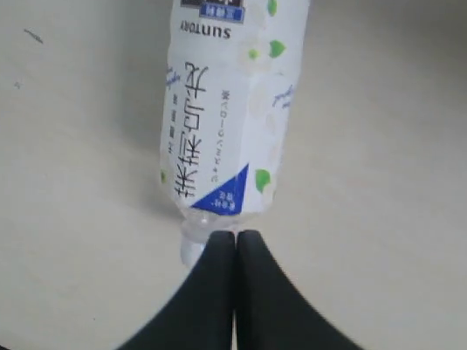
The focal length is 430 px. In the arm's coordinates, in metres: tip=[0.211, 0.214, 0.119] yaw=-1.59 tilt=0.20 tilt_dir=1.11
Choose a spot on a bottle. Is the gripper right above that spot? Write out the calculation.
Bottle: at (241, 3)
Spot straight below the gripper: (265, 170)
Gap right in the picture ≈ -0.012 m
Gap up in the picture ≈ 0.073 m
Picture right, in the arm's axes = (cos(yaw), sin(yaw)) = (cos(-1.59), sin(-1.59)) = (-0.019, -1.000)
Picture up, in the arm's axes = (-sin(yaw), cos(yaw)) = (1.000, -0.019)
Move = gap right × picture right + gap up × picture up = -0.012 × (-0.019, -1.000) + 0.073 × (1.000, -0.019) = (0.073, 0.011) m
New position = tip + move = (0.211, 0.214) + (0.073, 0.011) = (0.284, 0.225) m
Distance to move = √(0.073² + 0.011²) = 0.074 m
Lined up (within 0.02 m)? 0.074 ≥ 0.02, so no
